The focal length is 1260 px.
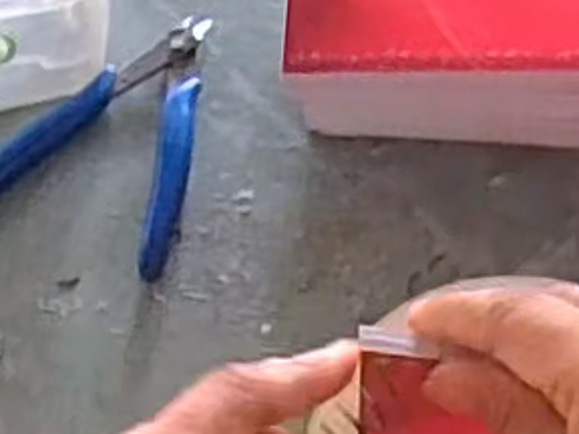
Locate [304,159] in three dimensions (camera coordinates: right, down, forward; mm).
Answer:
(6, -23, 499)

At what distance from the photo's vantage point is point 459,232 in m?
0.472

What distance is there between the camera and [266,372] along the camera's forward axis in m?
0.292

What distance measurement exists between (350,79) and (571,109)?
8.6cm

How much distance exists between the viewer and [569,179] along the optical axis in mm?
485

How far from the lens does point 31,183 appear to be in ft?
1.623

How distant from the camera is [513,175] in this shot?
0.487m

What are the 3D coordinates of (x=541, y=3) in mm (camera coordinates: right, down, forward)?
(94, -80, 468)

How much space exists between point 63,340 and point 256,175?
0.325ft

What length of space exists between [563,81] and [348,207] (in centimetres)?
9.5

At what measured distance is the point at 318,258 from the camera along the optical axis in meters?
0.472

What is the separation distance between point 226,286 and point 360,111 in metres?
0.089

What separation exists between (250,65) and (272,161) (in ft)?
0.167

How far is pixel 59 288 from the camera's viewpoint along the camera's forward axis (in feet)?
1.541

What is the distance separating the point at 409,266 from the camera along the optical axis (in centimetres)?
46.6

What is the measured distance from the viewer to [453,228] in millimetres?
473

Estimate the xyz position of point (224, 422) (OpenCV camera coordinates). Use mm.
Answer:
(-14, 45, 278)

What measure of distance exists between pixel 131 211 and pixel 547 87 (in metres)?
0.166
